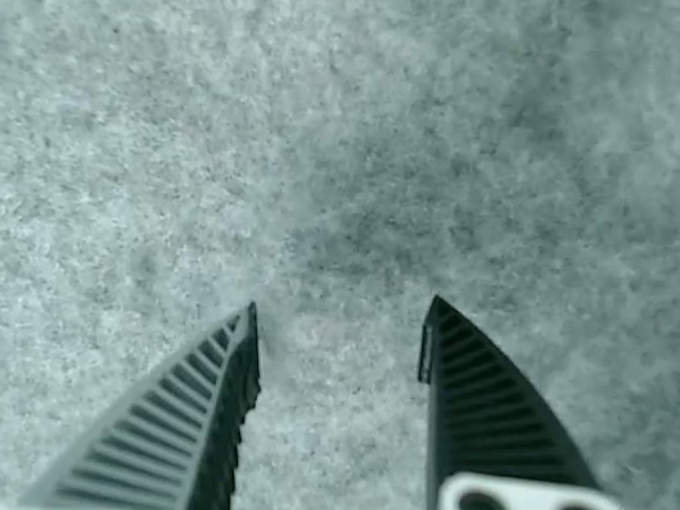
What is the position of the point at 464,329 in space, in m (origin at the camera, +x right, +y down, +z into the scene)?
(0.025, 0.015, 0.119)

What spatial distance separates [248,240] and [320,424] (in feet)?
0.183

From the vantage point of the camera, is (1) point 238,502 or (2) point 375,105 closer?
(2) point 375,105

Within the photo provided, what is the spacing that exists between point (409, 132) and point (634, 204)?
0.060 metres

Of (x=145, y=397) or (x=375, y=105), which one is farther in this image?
(x=375, y=105)

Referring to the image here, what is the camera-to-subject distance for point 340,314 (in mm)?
155

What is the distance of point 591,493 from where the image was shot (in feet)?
0.254

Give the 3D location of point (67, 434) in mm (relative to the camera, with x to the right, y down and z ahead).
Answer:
(-77, 51, 162)

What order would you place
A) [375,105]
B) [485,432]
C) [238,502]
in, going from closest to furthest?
[485,432] → [375,105] → [238,502]

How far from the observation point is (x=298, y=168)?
14.6 centimetres

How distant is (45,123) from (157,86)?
3.0cm

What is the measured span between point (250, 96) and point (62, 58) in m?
0.046

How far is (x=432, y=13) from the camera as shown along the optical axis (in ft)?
0.445

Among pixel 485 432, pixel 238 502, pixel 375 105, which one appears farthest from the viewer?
pixel 238 502

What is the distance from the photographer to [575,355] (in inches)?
6.24

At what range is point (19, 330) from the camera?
155 mm

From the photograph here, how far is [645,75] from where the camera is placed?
5.57 inches

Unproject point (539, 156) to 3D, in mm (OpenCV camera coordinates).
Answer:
(49, -24, 145)

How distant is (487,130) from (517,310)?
0.048 m

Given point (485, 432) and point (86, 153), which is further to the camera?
point (86, 153)

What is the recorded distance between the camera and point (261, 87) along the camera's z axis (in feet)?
0.459

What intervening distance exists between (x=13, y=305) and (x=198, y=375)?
0.080 m

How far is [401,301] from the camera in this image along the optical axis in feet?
0.507
